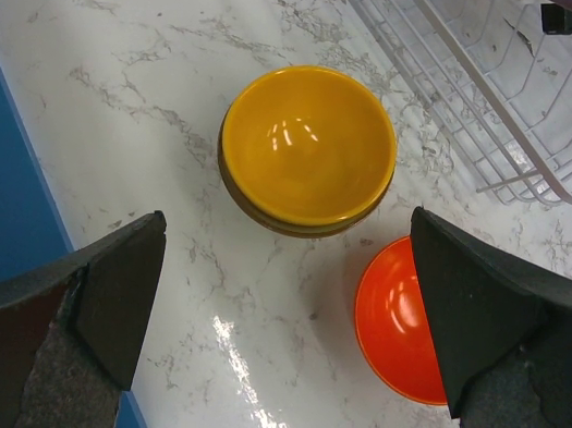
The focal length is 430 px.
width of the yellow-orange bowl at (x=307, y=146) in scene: 114mm
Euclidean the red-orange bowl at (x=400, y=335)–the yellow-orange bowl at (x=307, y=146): 154mm
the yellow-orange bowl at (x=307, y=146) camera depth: 306mm
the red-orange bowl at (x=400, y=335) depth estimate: 311mm
